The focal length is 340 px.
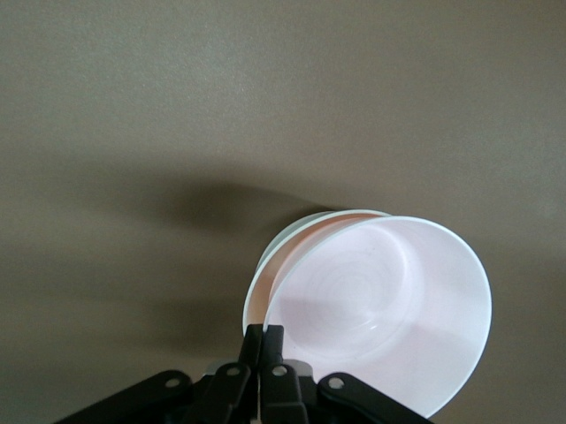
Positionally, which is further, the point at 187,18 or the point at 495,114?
the point at 495,114

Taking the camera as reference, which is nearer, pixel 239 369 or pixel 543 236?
pixel 239 369

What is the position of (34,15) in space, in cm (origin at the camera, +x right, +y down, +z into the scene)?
(-12.4, -9.9, 16.8)

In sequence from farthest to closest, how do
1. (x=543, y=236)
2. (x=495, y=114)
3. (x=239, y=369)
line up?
1. (x=543, y=236)
2. (x=495, y=114)
3. (x=239, y=369)

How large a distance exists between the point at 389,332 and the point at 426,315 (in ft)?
0.083

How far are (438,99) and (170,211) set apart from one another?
0.185 meters

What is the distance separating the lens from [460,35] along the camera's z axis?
215 mm

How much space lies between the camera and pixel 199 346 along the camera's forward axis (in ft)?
0.761

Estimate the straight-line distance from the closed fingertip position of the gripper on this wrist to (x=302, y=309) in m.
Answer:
0.048

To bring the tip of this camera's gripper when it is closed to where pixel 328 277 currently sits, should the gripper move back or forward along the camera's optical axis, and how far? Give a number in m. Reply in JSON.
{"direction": "forward", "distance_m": 0.043}

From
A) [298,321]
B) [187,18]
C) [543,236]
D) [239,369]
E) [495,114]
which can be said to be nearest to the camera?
[239,369]

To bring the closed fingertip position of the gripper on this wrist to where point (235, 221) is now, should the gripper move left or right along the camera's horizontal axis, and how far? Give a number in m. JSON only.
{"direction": "left", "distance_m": 0.021}

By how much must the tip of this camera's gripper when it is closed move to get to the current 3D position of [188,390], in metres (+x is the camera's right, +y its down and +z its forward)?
(-0.021, -0.006, -0.054)

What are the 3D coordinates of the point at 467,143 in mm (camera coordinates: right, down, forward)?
(125, -50, 235)

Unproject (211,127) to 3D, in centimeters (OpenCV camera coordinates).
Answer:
(-4.3, -5.1, 19.8)

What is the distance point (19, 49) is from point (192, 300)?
0.164m

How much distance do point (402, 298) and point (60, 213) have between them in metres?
0.208

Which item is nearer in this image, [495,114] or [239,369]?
[239,369]

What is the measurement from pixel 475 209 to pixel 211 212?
0.620 ft

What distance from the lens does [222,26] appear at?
0.610 ft

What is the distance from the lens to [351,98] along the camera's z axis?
211 mm

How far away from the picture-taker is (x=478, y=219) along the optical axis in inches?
9.96

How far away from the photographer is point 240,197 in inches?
8.36

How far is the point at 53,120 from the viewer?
18.1cm

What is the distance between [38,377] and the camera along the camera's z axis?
214 mm

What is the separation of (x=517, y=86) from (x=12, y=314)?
0.354 meters

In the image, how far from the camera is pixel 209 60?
0.620ft
